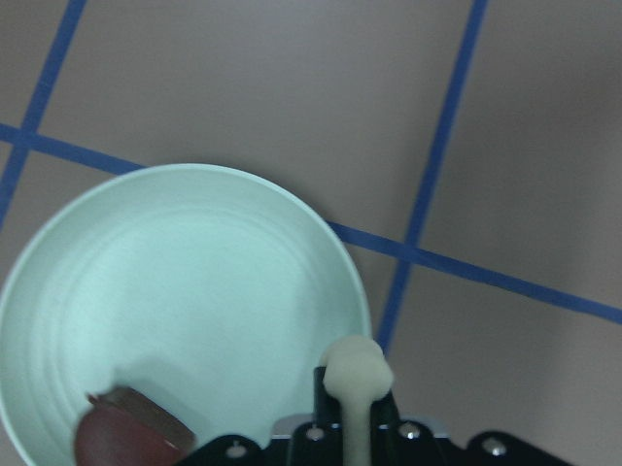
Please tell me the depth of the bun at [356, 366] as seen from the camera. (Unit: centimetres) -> About 14.2 cm.
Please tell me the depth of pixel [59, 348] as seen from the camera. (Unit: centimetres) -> About 24.9 cm.
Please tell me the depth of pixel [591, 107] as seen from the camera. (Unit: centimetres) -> About 29.9 cm.
